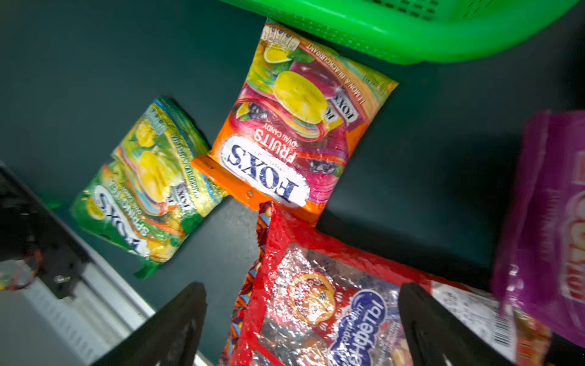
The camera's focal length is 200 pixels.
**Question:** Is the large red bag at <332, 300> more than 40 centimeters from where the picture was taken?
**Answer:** No

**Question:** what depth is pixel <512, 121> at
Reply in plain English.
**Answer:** About 18.1 centimeters.

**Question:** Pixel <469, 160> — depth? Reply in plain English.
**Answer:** It's 18.8 centimeters away.

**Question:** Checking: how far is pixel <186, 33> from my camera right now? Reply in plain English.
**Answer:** Approximately 23.9 centimeters.

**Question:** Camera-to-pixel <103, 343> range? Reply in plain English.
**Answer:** Estimated at 26.1 centimeters.

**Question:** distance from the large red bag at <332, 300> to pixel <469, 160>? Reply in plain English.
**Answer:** About 17.0 centimeters.

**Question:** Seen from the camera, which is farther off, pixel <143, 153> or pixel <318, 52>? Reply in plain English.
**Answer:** Pixel <143, 153> is more distant.

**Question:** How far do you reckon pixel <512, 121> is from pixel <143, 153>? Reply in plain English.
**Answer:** Looks like 36.2 centimeters.

